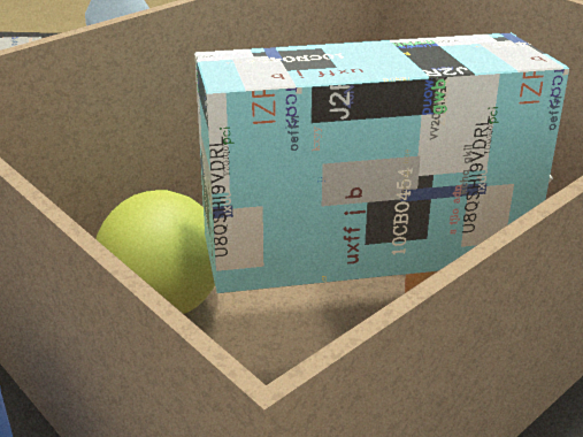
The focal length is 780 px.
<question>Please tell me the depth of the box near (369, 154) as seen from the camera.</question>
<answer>I'd say 38.6 centimeters.</answer>
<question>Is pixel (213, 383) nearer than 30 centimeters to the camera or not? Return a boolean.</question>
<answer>True</answer>
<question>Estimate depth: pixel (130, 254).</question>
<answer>That's 45.6 centimeters.</answer>
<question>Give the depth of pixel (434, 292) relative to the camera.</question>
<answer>Its depth is about 28.3 centimeters.</answer>
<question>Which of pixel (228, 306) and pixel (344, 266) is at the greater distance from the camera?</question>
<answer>Pixel (228, 306) is further away.</answer>
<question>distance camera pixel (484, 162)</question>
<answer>Roughly 40.2 centimeters.</answer>
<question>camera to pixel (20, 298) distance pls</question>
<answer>Close to 38.6 centimeters.</answer>
